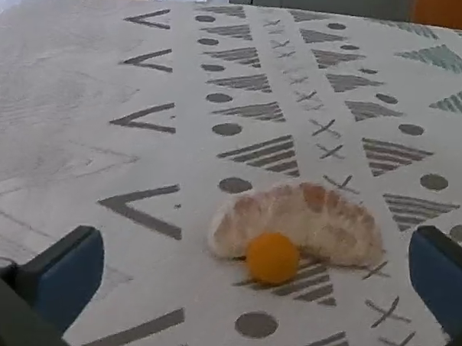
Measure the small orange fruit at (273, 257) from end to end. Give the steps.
Real span ≈ 2.6 cm
Edge pixels: (245, 266), (299, 251)
Span in the image = √((299 - 245)² + (266 - 251)²) = 56 px
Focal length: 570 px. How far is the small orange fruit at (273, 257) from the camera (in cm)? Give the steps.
Distance = focal length · real span / span in the image = 570 · 2.6 / 56 = 26.5 cm
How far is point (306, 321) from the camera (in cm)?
24.2
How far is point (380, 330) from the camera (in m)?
0.242
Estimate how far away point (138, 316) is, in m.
0.231
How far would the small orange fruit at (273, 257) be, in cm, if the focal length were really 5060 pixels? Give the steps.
Distance = focal length · real span / span in the image = 5060 · 2.6 / 56 = 234.9 cm
